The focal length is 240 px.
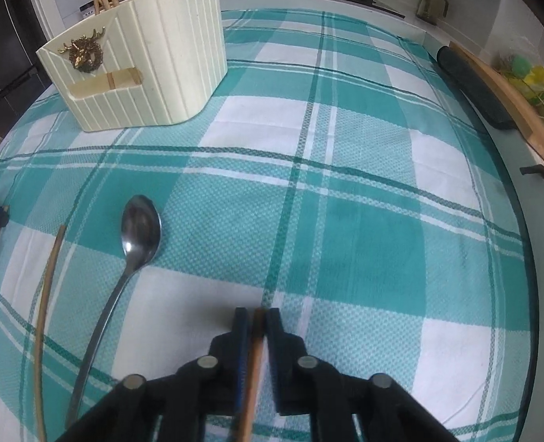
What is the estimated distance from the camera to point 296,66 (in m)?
0.248

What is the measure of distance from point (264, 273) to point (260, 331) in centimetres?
3.2

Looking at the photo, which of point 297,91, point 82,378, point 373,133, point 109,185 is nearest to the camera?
point 82,378

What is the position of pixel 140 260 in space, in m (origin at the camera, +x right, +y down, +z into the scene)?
(-0.078, 0.022, 0.126)

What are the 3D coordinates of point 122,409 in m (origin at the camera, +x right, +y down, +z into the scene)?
(-0.043, 0.053, 0.043)

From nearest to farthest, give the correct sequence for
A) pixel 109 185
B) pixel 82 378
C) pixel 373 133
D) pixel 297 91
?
1. pixel 82 378
2. pixel 109 185
3. pixel 373 133
4. pixel 297 91

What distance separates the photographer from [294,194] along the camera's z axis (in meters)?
0.156

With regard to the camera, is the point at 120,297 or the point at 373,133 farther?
the point at 373,133

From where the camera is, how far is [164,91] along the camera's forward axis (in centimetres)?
15.8

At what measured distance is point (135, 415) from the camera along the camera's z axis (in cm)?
4.4

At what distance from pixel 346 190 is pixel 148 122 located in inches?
6.94

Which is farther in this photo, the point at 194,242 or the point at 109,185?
the point at 109,185

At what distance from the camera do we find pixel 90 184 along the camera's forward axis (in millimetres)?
160

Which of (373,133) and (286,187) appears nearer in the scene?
(286,187)

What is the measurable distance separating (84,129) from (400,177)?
30.8 centimetres

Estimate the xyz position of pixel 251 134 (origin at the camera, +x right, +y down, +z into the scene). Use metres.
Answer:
(-0.016, -0.069, 0.183)

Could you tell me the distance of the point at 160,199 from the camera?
15.2 centimetres

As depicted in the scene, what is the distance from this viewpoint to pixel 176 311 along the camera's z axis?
11.8cm

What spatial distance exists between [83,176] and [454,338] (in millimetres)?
315

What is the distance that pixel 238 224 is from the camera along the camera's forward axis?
0.473 ft

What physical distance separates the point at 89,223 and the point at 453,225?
278mm

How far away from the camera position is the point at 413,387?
0.319 ft

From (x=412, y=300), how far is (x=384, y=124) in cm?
15.9
